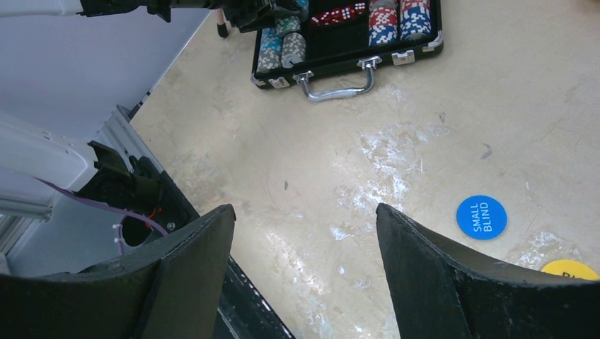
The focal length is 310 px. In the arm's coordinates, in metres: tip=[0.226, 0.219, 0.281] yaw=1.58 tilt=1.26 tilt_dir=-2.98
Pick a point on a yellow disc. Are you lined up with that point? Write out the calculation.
Yellow disc: pixel (565, 268)
Where the gripper would land if lowered straight down: (398, 274)
Error right in the image ≈ 0.163 m
Error up in the image ≈ -0.003 m
Image right, in the arm's axes = (cos(yaw), sin(yaw)) = (cos(1.58), sin(1.58)) = (-0.009, 1.000)
Image up, in the arm's axes = (-sin(yaw), cos(yaw)) = (-1.000, -0.009)
Move = error right × image right + error up × image up = 0.163 × (-0.009, 1.000) + (-0.003) × (-1.000, -0.009) = (0.002, 0.163) m
New position = tip + move = (0.226, 0.219) + (0.002, 0.163) = (0.228, 0.382) m
Distance to move = √(0.002² + 0.163²) = 0.163 m
Lined up (within 0.02 m)? 0.163 ≥ 0.02, so no
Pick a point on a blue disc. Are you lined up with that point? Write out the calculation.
Blue disc: pixel (482, 219)
Where the gripper would land if lowered straight down: (398, 274)
Error right in the image ≈ 0.100 m
Error up in the image ≈ 0.053 m
Image right, in the arm's axes = (cos(yaw), sin(yaw)) = (cos(1.58), sin(1.58)) = (-0.009, 1.000)
Image up, in the arm's axes = (-sin(yaw), cos(yaw)) = (-1.000, -0.009)
Move = error right × image right + error up × image up = 0.100 × (-0.009, 1.000) + 0.053 × (-1.000, -0.009) = (-0.054, 0.100) m
New position = tip + move = (0.226, 0.219) + (-0.054, 0.100) = (0.172, 0.319) m
Distance to move = √((-0.054)² + 0.100²) = 0.114 m
Lined up (within 0.02 m)? 0.114 ≥ 0.02, so no
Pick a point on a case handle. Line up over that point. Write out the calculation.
Case handle: pixel (367, 63)
Where the gripper would land if lowered straight down: (398, 274)
Error right in the image ≈ 0.002 m
Error up in the image ≈ 0.277 m
Image right, in the arm's axes = (cos(yaw), sin(yaw)) = (cos(1.58), sin(1.58)) = (-0.009, 1.000)
Image up, in the arm's axes = (-sin(yaw), cos(yaw)) = (-1.000, -0.009)
Move = error right × image right + error up × image up = 0.002 × (-0.009, 1.000) + 0.277 × (-1.000, -0.009) = (-0.277, 0.000) m
New position = tip + move = (0.226, 0.219) + (-0.277, 0.000) = (-0.051, 0.219) m
Distance to move = √((-0.277)² + 0.000²) = 0.277 m
Lined up already (within 0.02 m)? 0.277 ≥ 0.02, so no
